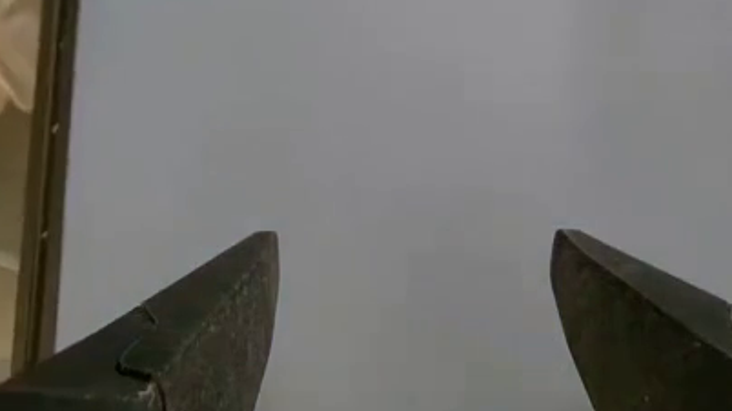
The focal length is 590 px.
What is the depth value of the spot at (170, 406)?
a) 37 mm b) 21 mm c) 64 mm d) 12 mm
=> c
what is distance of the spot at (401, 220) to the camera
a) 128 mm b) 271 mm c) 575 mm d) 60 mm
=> b
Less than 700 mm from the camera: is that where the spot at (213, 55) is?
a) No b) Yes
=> b
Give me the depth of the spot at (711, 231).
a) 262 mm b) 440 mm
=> a
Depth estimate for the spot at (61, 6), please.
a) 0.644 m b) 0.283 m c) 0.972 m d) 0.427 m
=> b
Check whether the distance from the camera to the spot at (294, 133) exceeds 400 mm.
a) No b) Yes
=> a
